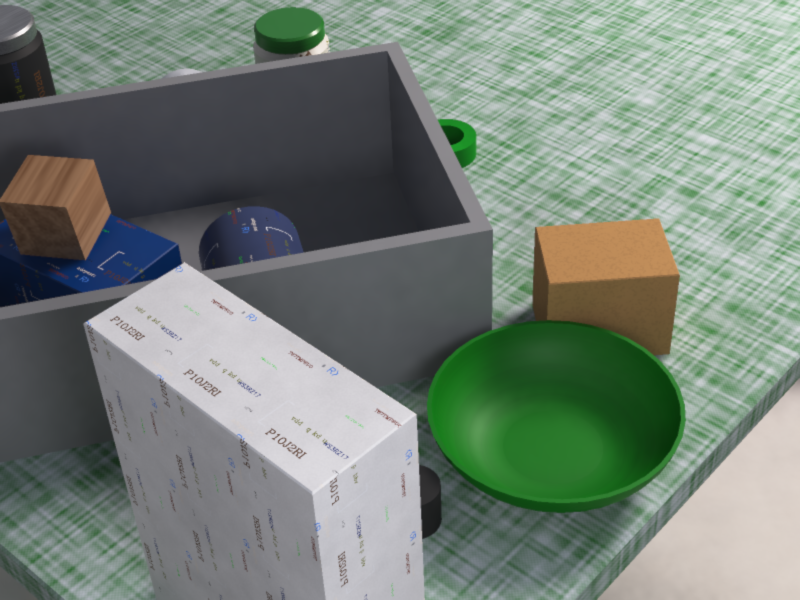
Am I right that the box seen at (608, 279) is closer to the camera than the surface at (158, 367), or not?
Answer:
no
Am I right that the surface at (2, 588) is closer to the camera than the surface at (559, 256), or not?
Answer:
no
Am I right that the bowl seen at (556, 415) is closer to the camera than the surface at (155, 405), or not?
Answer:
no
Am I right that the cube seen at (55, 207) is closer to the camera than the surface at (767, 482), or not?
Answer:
yes
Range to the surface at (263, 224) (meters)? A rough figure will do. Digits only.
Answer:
0.92
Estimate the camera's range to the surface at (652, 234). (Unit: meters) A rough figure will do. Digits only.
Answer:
0.90
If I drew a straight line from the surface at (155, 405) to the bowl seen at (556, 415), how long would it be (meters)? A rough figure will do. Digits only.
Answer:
0.34
